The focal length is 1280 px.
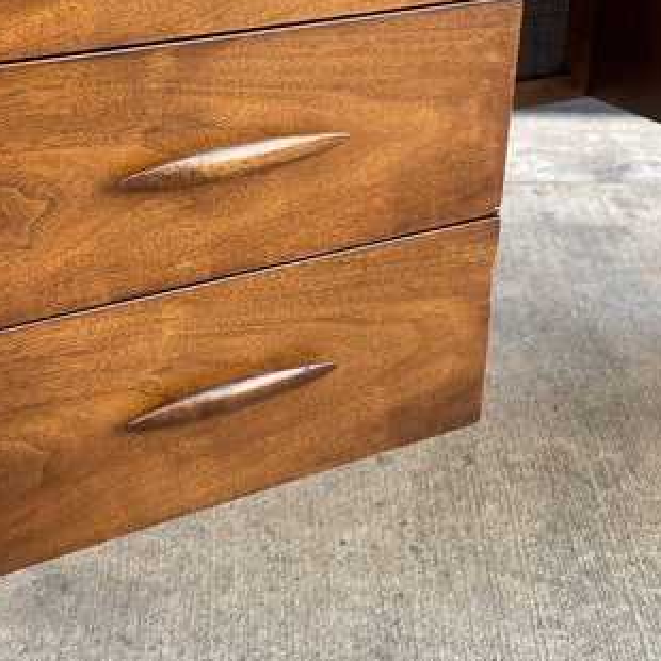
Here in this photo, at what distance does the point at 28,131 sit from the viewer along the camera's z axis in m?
0.70

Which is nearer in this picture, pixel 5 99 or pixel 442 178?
pixel 5 99

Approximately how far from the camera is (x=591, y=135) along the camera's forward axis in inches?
100

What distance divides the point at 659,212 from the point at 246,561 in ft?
3.81

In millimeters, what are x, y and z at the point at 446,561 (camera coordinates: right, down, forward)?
(120, 240, 1369)

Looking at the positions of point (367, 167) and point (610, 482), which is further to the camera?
point (610, 482)

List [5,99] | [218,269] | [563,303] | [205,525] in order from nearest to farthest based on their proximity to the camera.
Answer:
[5,99] → [218,269] → [205,525] → [563,303]

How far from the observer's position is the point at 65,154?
724 millimetres

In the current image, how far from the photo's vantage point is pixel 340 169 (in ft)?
2.75

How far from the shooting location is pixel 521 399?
166 centimetres

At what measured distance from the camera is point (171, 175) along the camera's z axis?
764 mm

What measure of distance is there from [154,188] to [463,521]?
771 mm

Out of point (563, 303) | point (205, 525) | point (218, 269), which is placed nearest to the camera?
point (218, 269)

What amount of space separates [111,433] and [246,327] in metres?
0.11

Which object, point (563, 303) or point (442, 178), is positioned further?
point (563, 303)

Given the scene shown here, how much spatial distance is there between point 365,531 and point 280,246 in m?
0.64

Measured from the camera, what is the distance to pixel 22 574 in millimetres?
1327

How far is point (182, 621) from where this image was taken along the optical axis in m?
1.27

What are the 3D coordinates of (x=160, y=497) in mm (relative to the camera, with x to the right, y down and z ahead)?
(-114, 112, 868)

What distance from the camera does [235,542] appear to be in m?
1.39

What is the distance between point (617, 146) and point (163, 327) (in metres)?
1.85

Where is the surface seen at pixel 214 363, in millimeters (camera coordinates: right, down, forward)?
(-77, 22, 850)

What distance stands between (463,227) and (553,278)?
1.07m
